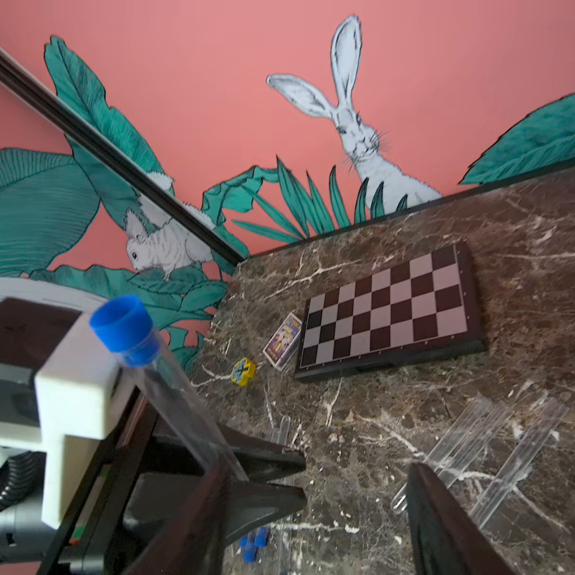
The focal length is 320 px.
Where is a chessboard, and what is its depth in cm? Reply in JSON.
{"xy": [405, 316], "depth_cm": 43.5}
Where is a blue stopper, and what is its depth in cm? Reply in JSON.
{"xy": [121, 320], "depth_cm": 9.8}
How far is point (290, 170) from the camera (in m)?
0.65
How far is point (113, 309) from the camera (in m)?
0.10
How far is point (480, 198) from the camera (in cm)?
49.1
